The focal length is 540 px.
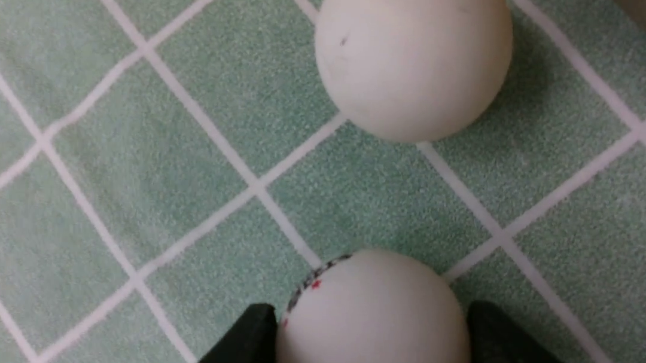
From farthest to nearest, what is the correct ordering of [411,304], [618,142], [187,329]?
[187,329], [618,142], [411,304]

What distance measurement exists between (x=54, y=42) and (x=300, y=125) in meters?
0.078

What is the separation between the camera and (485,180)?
0.130m

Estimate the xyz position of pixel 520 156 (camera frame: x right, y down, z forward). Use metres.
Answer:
(0.047, -0.006, 0.129)

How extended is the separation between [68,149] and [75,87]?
0.058ft

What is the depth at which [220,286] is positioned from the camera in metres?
0.144

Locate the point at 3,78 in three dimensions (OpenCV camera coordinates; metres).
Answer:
(-0.093, -0.030, 0.166)

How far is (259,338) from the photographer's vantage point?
0.324ft

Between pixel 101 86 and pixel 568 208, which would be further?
pixel 101 86

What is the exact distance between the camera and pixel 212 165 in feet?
0.484

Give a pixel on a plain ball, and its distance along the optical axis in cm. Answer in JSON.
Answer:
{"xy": [413, 56], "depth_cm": 10.1}

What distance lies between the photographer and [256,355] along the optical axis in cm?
9.5

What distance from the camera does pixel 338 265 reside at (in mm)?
104

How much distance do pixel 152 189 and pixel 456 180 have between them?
8.2 cm

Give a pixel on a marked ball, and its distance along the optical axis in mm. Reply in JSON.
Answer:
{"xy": [374, 332], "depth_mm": 93}

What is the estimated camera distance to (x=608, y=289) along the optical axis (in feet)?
0.398

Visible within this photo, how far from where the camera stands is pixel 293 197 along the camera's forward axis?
0.463 feet

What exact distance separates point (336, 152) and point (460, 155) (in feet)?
0.102

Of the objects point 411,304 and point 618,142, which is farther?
point 618,142
